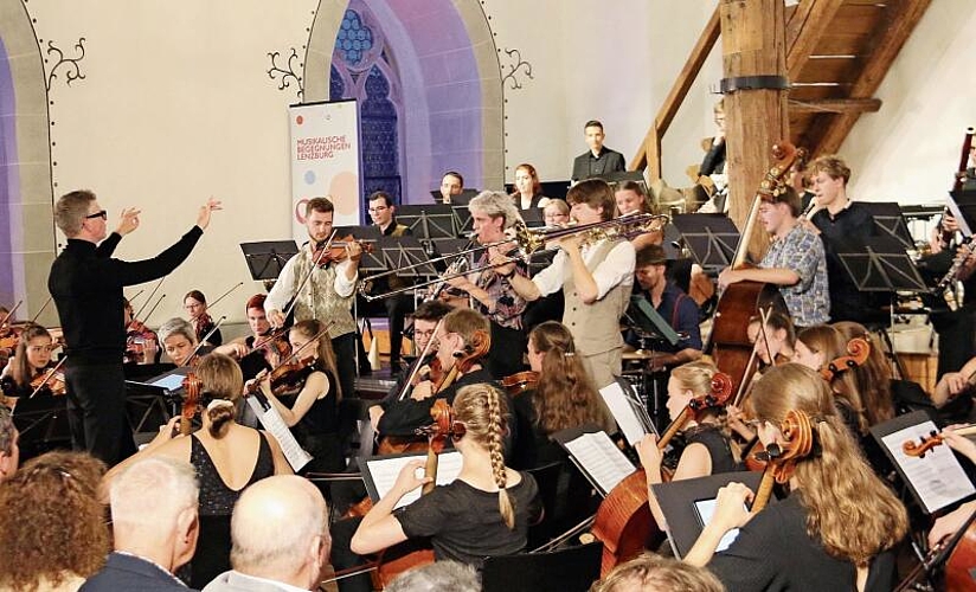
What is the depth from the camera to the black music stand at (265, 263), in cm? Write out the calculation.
Edges: (241, 250), (299, 250)
True size across the line of sight ≈ 37.9 cm
Size in pixels = 299 − 241 = 58 px
Focal length ≈ 1310 px
Distance = focal length × true size / size in pixels = 1310 × 37.9 / 58 = 856.0 cm
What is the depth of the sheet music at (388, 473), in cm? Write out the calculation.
Edges: (361, 473), (462, 463)
True size across the line of sight ≈ 30.0 cm
Size in pixels = √((462 − 361)² + (473 − 463)²) = 101 px
Distance = focal length × true size / size in pixels = 1310 × 30.0 / 101 = 389.1 cm
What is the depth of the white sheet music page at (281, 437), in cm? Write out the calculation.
Edges: (252, 394), (304, 466)
True size across the line of sight ≈ 33.5 cm
Size in pixels = √((304 − 252)² + (466 − 394)²) = 89 px
Distance = focal length × true size / size in pixels = 1310 × 33.5 / 89 = 493.1 cm
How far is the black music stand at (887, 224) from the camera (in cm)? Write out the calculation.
Edges: (858, 202), (914, 248)
True size across the line of sight ≈ 35.8 cm
Size in pixels = √((914 − 858)² + (248 − 202)²) = 72 px
Distance = focal length × true size / size in pixels = 1310 × 35.8 / 72 = 651.4 cm
